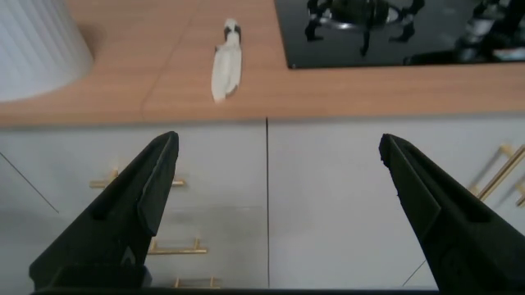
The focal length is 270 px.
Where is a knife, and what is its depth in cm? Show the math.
Position in the image: (225, 61)
Edge pixels: (214, 59), (241, 62)
Apparent span = √((241 - 214)² + (62 - 59)²) = 27 px
True span ≈ 4.3 cm
Depth = focal length · true span / apparent span = 270 · 4.3 / 27 = 43.0 cm
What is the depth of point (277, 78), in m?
0.387
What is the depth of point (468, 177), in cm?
45.9
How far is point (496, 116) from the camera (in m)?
0.358
